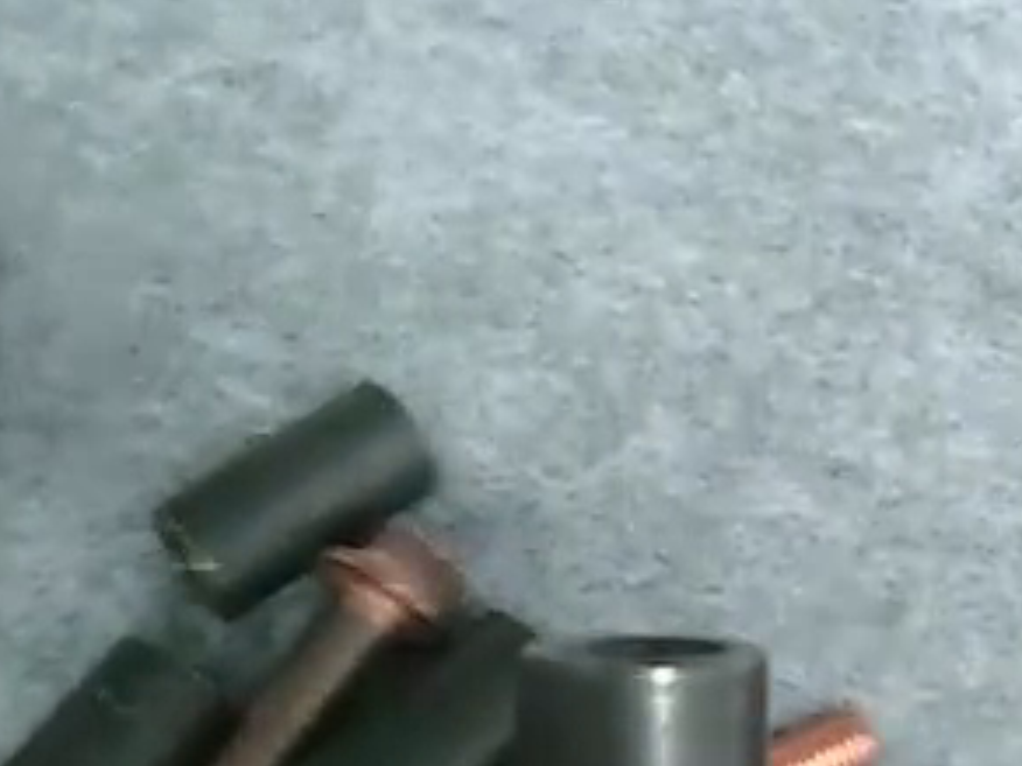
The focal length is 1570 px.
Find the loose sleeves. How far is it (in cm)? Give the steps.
Location: (295, 491)
Edge pixels: (181, 568), (414, 420)
Size in the image = sqrt((414 - 181)**2 + (568 - 420)**2) = 276 px
Physical size ~ 3.4 cm
Distance = focal length * physical size / size in the image = 1570 * 3.4 / 276 = 19.3 cm
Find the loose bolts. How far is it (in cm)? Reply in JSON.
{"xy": [253, 760], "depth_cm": 18.5}
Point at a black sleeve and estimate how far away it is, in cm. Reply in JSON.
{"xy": [638, 760], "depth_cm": 11.2}
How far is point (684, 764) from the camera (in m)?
0.113
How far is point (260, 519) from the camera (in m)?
0.196
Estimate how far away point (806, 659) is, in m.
0.210
